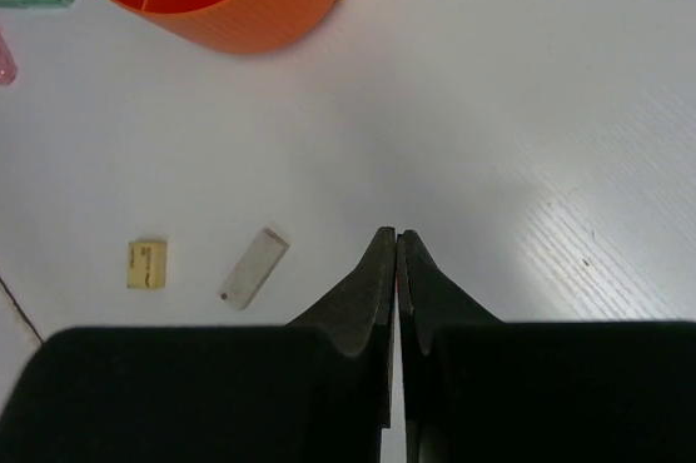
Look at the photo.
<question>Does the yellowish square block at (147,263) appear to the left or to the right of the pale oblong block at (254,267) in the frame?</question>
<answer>Left</answer>
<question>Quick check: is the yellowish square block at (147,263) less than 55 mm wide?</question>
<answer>Yes</answer>
